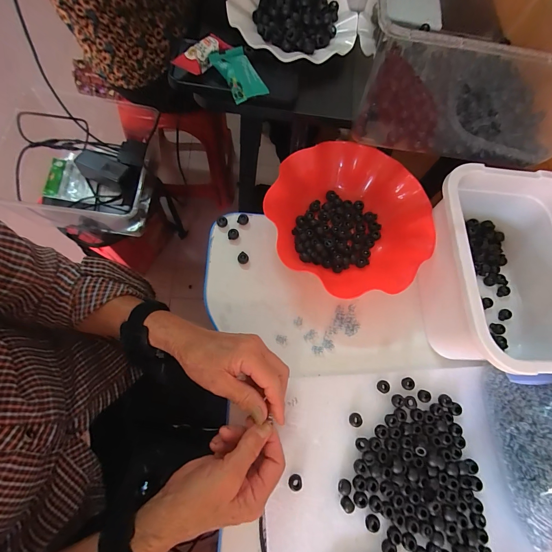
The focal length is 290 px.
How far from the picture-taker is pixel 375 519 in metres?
0.326

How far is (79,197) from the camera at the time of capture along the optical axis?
0.763m

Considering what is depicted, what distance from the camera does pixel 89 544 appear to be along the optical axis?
265mm

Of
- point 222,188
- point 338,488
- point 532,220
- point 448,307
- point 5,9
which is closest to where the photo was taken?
point 338,488

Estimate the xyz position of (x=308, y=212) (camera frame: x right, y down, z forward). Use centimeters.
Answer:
(5.0, -9.7, 45.1)

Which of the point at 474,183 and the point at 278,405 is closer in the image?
the point at 278,405

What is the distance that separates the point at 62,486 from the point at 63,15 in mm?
797

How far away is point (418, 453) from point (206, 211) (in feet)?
3.151

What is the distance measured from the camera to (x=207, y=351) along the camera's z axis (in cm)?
30.0

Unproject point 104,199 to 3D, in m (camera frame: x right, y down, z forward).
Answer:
(-0.442, -0.197, 0.760)

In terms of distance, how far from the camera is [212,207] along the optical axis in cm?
107.6

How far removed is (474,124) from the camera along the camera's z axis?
1.425ft

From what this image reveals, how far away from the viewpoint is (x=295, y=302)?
40.7cm

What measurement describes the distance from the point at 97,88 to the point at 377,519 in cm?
106.3

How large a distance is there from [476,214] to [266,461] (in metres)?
0.456

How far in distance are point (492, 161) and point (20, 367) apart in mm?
608

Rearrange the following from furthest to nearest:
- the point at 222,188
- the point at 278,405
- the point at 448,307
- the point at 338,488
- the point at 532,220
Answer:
the point at 222,188
the point at 532,220
the point at 448,307
the point at 338,488
the point at 278,405

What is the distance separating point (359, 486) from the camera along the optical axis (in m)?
0.335

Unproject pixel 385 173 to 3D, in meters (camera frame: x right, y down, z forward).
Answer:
(0.168, -0.158, 0.453)

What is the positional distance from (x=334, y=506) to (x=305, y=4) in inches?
25.88

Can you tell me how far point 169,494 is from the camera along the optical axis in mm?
261

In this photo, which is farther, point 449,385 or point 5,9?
point 5,9
